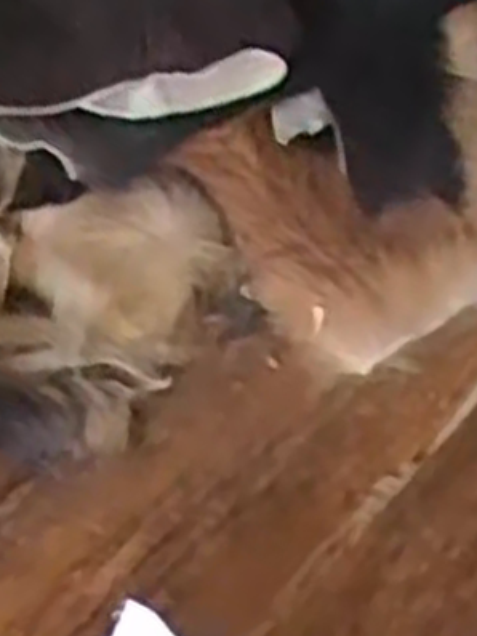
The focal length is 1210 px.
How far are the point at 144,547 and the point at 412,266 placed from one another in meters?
0.168

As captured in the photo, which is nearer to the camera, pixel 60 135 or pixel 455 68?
pixel 60 135

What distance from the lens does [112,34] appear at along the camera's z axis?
0.506 m

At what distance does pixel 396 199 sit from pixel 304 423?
119 millimetres

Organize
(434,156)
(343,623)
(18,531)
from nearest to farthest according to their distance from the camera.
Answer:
(343,623) < (18,531) < (434,156)

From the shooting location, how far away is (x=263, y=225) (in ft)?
1.754

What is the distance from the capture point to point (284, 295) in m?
0.528

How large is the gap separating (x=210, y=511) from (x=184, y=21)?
0.201m

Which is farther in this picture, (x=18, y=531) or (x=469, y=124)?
(x=469, y=124)

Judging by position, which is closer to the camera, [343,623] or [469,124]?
[343,623]

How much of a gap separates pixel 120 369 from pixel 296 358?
0.076 m

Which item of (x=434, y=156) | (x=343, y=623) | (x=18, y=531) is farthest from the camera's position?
(x=434, y=156)

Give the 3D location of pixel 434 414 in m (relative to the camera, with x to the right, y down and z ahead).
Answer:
(0.080, 0.039, 0.498)

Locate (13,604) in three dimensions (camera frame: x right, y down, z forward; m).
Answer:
(-0.085, 0.109, 0.455)

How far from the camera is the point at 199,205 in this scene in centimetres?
53.7

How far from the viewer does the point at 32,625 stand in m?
0.448

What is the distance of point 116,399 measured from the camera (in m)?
0.505

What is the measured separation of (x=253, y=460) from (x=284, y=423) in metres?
0.023

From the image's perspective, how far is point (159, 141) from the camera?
0.530m

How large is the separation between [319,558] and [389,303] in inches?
4.93

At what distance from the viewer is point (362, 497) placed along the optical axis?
0.466 meters

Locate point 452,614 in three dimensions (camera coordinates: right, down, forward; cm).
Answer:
(7.4, 10.3, 42.1)

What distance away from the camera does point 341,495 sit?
0.468 meters
